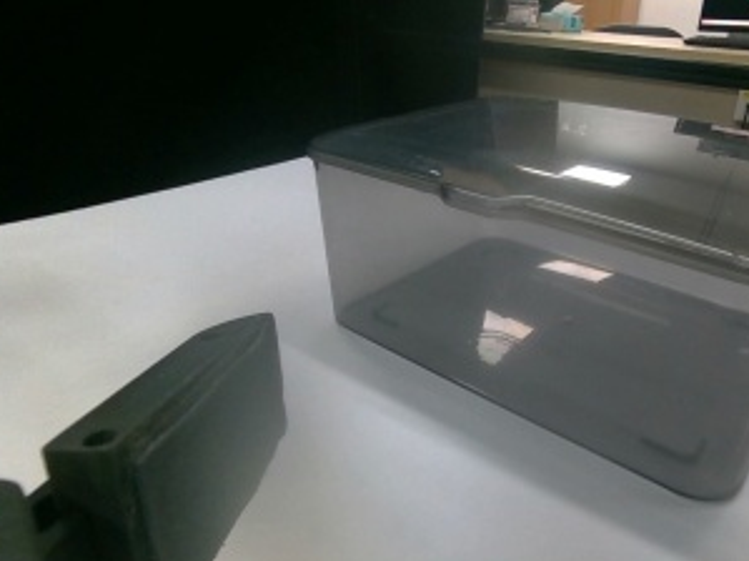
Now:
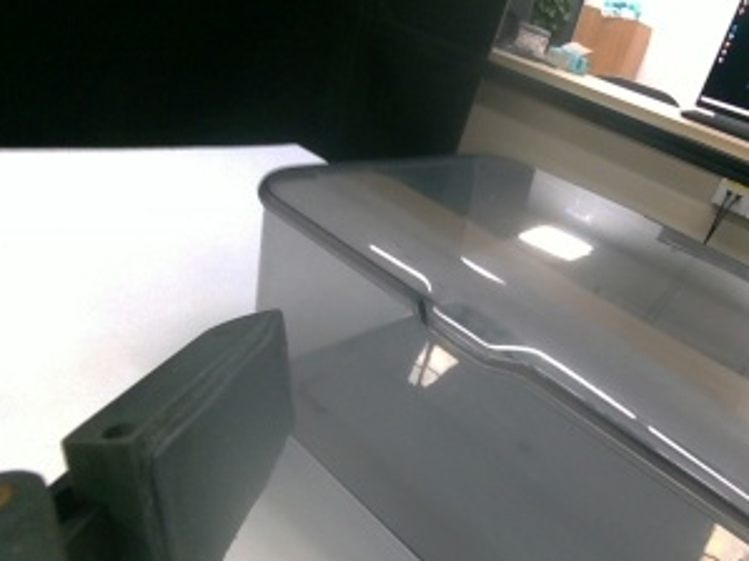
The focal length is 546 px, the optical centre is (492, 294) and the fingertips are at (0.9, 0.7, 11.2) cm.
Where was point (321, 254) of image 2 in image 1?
[364, 182]
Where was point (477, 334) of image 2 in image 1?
[485, 194]
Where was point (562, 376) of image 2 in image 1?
[558, 208]
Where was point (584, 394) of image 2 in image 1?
[580, 216]
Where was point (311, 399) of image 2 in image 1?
[386, 319]
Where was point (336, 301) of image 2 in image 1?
[397, 228]
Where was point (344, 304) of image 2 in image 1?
[405, 231]
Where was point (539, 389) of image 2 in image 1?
[541, 220]
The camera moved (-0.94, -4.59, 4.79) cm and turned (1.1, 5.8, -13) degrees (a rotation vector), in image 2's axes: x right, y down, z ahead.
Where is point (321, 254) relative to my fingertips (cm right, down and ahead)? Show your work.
Same point in image 1: (364, 182)
Lens distortion: small
Corrected for the turn = (364, 182) rotated by (-1.1, -5.8, 13) degrees = (334, 157)
Parallax in y = 157 - 254 = -97 px
Pixels from centre = 157 - 294 = -137 px
Depth = (focal length · move down - pixels from centre · move ahead) / parallax = (546 · (-4.59) - (-137) · 4.79) / (-97) = (-2506.14 - (-656.23)) / (-97) = -1849.91 / (-97) = 19.1 cm
Right of the camera = (x - centre x) · depth / focal length = (321 - 492) · 19.1 / 546 = -6.0 cm
Down from the camera = (y - centre y) · depth / focal length = (254 - 294) · 19.1 / 546 = -1.4 cm
Offset = (right, down, depth) - fingertips = (-6.0, -1.4, 19.1) - (0.9, 0.7, 11.2) = (-6.9, -2.1, 7.9) cm
Would the fingertips close on that exact spot? no
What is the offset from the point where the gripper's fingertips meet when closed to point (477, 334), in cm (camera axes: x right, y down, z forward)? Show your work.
Same point in image 1: (485, 194)
Lens distortion: small
Corrected for the turn = (485, 194) rotated by (-1.1, -5.8, 13) degrees = (452, 199)
Parallax in y = 199 - 334 = -135 px
Pixels from centre = 199 - 294 = -95 px
Depth = (focal length · move down - pixels from centre · move ahead) / parallax = (546 · (-4.59) - (-95) · 4.79) / (-135) = (-2506.14 - (-455.05)) / (-135) = -2051.09 / (-135) = 15.2 cm
Right of the camera = (x - centre x) · depth / focal length = (477 - 492) · 15.2 / 546 = -0.4 cm
Down from the camera = (y - centre y) · depth / focal length = (334 - 294) · 15.2 / 546 = 1.1 cm
Offset = (right, down, depth) - fingertips = (-0.4, 1.1, 15.2) - (0.9, 0.7, 11.2) = (-1.3, 0.4, 4.0) cm
Would the fingertips close on that exact spot? no
